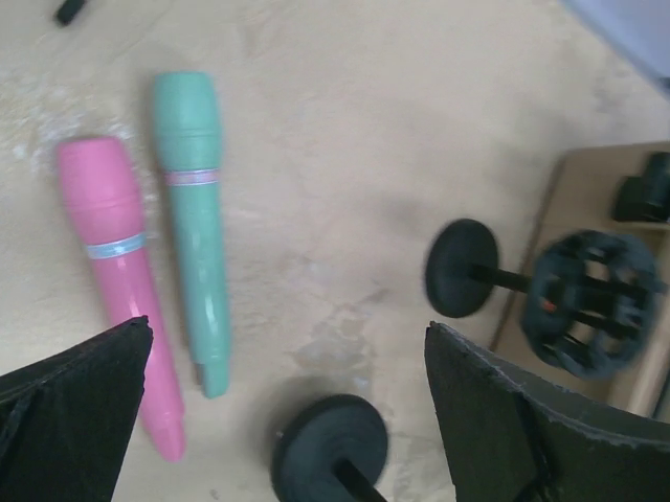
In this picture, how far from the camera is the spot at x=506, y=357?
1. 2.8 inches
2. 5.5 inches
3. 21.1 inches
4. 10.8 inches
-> 3. 21.1 inches
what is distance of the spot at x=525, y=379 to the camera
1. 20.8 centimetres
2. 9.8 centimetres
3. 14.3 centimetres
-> 2. 9.8 centimetres
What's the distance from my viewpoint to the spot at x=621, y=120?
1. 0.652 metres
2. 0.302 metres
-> 1. 0.652 metres
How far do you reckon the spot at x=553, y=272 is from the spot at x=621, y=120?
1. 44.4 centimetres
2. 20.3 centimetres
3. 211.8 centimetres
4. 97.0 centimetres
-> 1. 44.4 centimetres
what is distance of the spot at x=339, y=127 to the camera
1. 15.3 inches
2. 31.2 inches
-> 1. 15.3 inches
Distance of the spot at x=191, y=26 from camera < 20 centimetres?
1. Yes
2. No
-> 2. No
